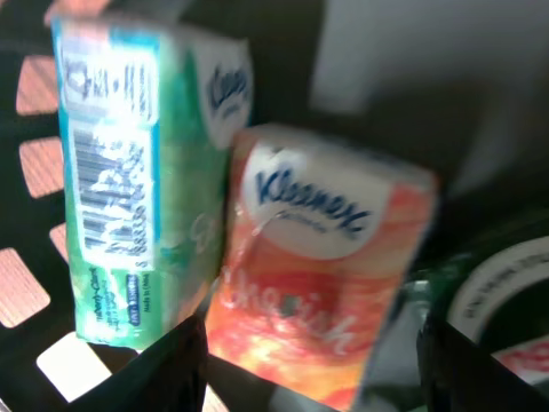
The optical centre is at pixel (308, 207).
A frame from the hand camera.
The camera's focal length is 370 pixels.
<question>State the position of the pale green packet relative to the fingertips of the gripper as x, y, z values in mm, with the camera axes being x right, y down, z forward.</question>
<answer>(-26, -56, -30)</answer>
